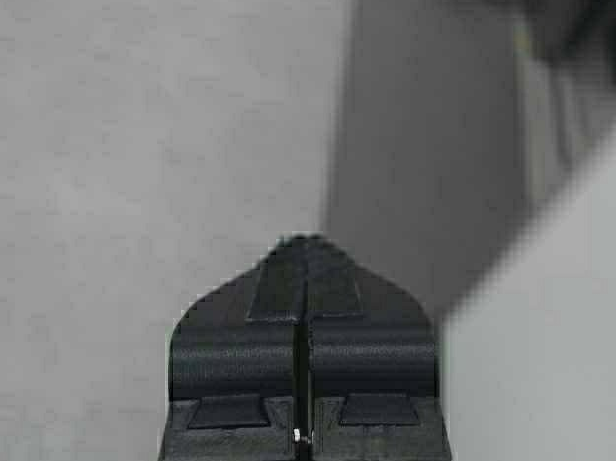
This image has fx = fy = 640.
[request] Of the two, point (161,38) and point (160,327), which is closest to the camera?
[reply] point (160,327)
[request] Of the two, point (509,158) and point (461,333), which is closest to the camera?
[reply] point (461,333)
[request] Of the two, point (389,63) and point (27,76), which is closest to the camera?
[reply] point (27,76)
